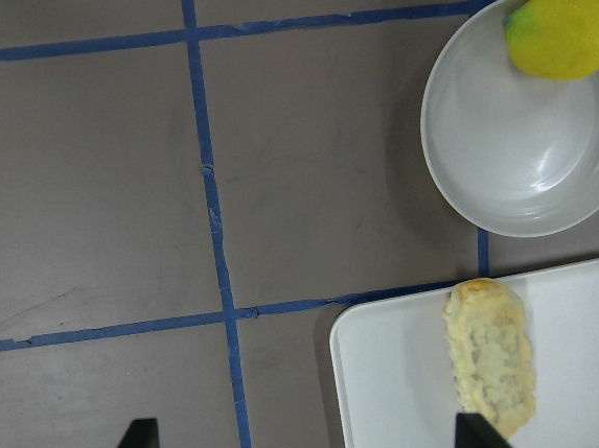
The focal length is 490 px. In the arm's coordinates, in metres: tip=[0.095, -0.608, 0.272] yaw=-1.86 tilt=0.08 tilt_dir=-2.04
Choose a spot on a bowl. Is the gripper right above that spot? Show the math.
Bowl: pixel (510, 138)
Spot straight below the gripper: (258, 277)
Gap right in the picture ≈ 0.225 m
Gap up in the picture ≈ 0.117 m
Picture right, in the arm's axes = (cos(yaw), sin(yaw)) = (cos(-1.86), sin(-1.86)) = (-0.285, -0.958)
Picture up, in the arm's axes = (-sin(yaw), cos(yaw)) = (0.958, -0.285)
Move = gap right × picture right + gap up × picture up = 0.225 × (-0.285, -0.958) + 0.117 × (0.958, -0.285) = (0.048, -0.249) m
New position = tip + move = (0.095, -0.608) + (0.048, -0.249) = (0.143, -0.857) m
Distance to move = √(0.048² + (-0.249)²) = 0.254 m
Lined up (within 0.02 m)? 0.254 ≥ 0.02, so no
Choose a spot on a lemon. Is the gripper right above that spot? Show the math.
Lemon: pixel (552, 36)
Spot straight below the gripper: (258, 277)
Gap right in the picture ≈ 0.221 m
Gap up in the picture ≈ 0.187 m
Picture right, in the arm's axes = (cos(yaw), sin(yaw)) = (cos(-1.86), sin(-1.86)) = (-0.285, -0.958)
Picture up, in the arm's axes = (-sin(yaw), cos(yaw)) = (0.958, -0.285)
Move = gap right × picture right + gap up × picture up = 0.221 × (-0.285, -0.958) + 0.187 × (0.958, -0.285) = (0.116, -0.265) m
New position = tip + move = (0.095, -0.608) + (0.116, -0.265) = (0.211, -0.873) m
Distance to move = √(0.116² + (-0.265)²) = 0.289 m
Lined up (within 0.02 m)? 0.289 ≥ 0.02, so no
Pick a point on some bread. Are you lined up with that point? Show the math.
Bread: pixel (489, 345)
Spot straight below the gripper: (258, 277)
Gap right in the picture ≈ 0.195 m
Gap up in the picture ≈ -0.059 m
Picture right, in the arm's axes = (cos(yaw), sin(yaw)) = (cos(-1.86), sin(-1.86)) = (-0.285, -0.958)
Picture up, in the arm's axes = (-sin(yaw), cos(yaw)) = (0.958, -0.285)
Move = gap right × picture right + gap up × picture up = 0.195 × (-0.285, -0.958) + (-0.059) × (0.958, -0.285) = (-0.112, -0.170) m
New position = tip + move = (0.095, -0.608) + (-0.112, -0.170) = (-0.017, -0.778) m
Distance to move = √((-0.112)² + (-0.170)²) = 0.204 m
Lined up (within 0.02 m)? 0.204 ≥ 0.02, so no
